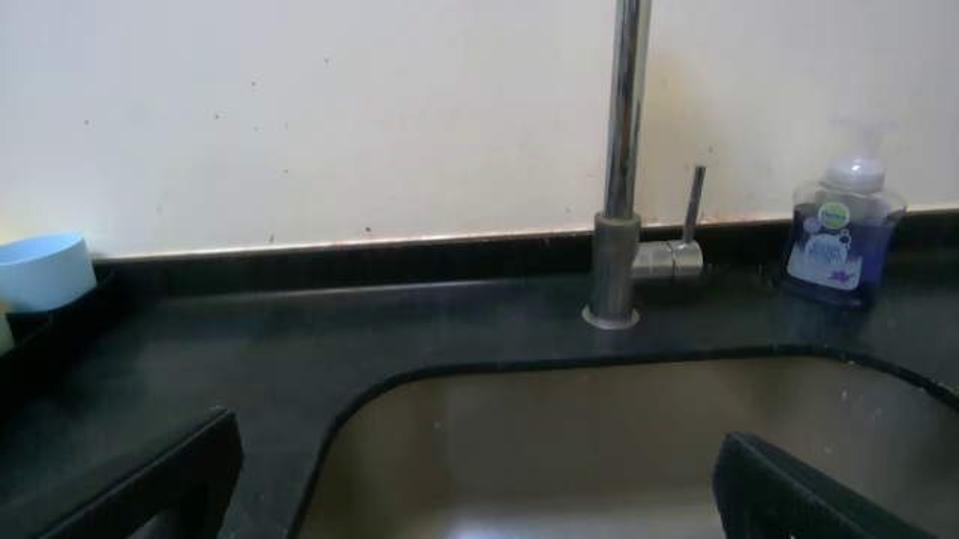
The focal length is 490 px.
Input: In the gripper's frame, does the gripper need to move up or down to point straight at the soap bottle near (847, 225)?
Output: down
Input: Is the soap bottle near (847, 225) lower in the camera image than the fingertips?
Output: nope
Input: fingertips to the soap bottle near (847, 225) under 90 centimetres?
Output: yep
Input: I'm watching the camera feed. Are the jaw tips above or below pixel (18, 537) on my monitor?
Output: above
